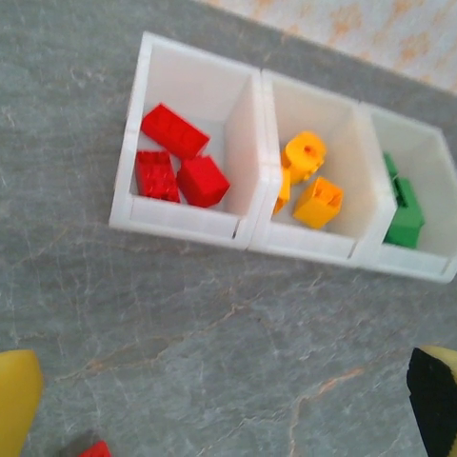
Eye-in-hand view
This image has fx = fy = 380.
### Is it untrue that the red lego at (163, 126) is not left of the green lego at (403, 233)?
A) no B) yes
B

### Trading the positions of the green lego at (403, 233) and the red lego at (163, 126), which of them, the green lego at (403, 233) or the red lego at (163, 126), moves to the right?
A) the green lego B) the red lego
B

